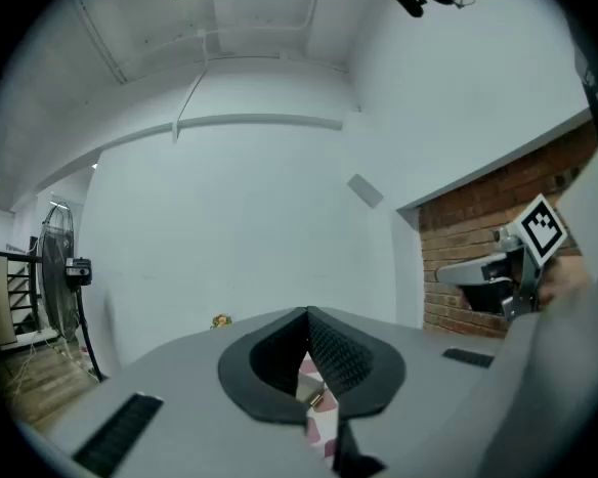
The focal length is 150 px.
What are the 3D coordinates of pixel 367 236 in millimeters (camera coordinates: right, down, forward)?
(425, -13, 910)

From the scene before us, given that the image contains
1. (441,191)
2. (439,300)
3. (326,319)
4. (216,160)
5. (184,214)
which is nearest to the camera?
(326,319)

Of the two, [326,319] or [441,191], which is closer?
[326,319]

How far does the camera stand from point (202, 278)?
74.0 cm

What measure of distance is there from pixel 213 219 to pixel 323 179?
2.261 ft

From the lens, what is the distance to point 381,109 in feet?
2.531

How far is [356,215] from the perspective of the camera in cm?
92.2

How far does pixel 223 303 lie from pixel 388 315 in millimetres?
901

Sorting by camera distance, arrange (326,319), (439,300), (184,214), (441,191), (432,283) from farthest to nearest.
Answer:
1. (184,214)
2. (432,283)
3. (439,300)
4. (441,191)
5. (326,319)

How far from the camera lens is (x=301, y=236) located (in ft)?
2.792

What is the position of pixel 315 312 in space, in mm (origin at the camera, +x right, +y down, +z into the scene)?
(11, 50, 98)

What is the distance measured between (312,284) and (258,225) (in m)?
0.433

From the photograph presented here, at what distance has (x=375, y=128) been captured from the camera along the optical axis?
85.9 centimetres

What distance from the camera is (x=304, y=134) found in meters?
0.964

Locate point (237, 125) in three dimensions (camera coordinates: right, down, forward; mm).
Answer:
(-443, -793, 903)

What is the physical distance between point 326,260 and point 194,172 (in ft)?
3.150

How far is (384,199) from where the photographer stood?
81.5 cm

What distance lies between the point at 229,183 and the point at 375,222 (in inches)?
36.02

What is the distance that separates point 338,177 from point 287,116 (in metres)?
0.573

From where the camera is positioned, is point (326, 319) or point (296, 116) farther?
point (296, 116)

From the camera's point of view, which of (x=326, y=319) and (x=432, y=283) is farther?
(x=432, y=283)

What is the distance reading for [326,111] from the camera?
95.1cm

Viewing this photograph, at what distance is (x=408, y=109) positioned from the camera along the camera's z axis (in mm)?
569
